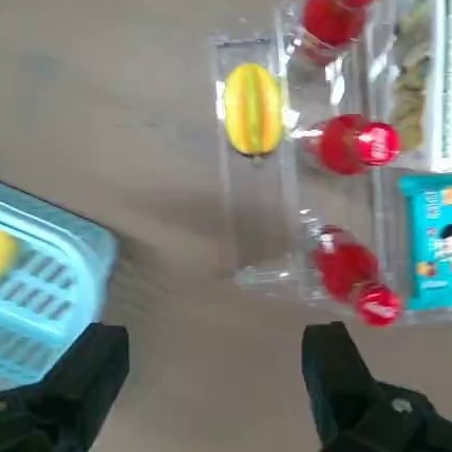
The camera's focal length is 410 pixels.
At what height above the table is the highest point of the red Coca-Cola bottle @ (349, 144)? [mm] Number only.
263
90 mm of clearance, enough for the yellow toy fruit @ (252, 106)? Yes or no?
yes
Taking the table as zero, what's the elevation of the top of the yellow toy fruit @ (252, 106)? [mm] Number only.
66
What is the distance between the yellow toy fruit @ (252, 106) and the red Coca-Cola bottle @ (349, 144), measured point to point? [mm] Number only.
184
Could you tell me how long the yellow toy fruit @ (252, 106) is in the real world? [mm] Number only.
103
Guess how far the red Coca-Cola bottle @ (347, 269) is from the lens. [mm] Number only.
330
